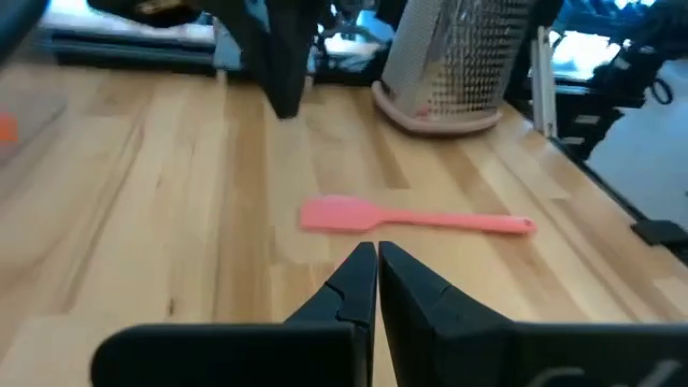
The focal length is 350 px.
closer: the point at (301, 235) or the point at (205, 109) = The point at (301, 235).
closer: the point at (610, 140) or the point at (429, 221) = The point at (429, 221).
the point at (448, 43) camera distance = 0.355m.
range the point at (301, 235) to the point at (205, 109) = 0.207m.
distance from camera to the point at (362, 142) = 0.378m.
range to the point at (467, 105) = 0.403m.
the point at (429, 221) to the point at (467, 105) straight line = 0.179m.
